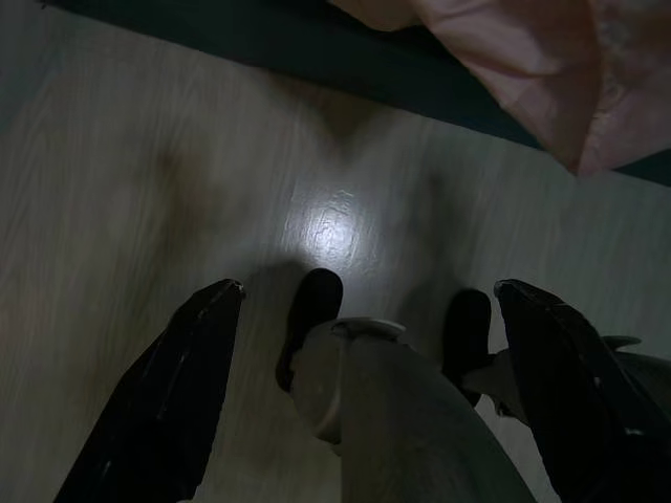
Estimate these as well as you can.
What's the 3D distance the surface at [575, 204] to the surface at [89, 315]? approx. 77.9 cm
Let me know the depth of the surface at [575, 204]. approx. 71.0 cm
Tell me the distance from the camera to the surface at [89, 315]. approx. 61.0 cm
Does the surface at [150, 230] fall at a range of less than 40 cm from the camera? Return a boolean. false
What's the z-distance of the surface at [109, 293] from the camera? approx. 61.2 cm
